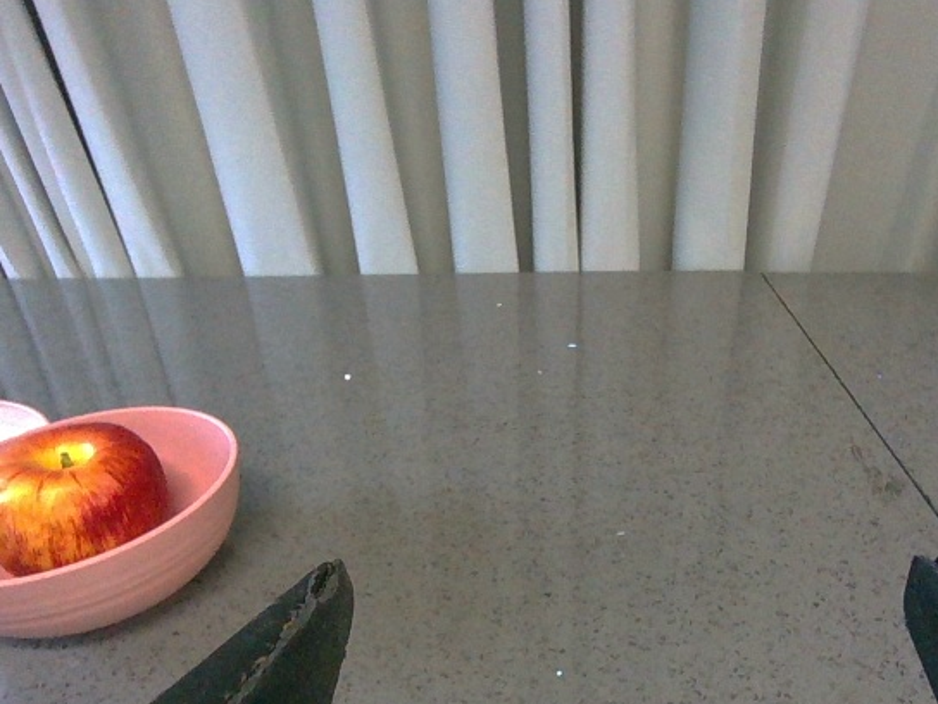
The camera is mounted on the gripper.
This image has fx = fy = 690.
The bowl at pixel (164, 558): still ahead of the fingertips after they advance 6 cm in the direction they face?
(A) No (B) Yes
B
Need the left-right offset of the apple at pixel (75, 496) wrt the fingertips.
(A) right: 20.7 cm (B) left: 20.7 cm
B
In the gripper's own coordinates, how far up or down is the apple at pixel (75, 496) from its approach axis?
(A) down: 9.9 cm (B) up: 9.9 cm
A
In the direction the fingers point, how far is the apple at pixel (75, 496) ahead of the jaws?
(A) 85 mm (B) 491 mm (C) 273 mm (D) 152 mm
D
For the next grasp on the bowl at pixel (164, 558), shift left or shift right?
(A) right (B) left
B
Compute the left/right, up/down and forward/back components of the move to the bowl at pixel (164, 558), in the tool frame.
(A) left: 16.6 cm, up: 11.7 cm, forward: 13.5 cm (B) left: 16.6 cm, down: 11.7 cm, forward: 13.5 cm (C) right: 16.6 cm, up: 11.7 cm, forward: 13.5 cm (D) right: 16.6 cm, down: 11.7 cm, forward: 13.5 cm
B
